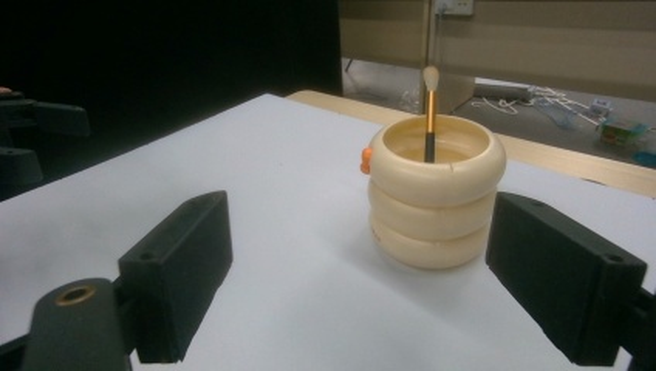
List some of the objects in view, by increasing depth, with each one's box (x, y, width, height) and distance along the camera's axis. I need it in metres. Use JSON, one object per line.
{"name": "cream ribbed cup", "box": [368, 114, 138, 155], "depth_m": 0.237}
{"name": "makeup brush", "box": [422, 66, 17, 96], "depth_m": 0.277}

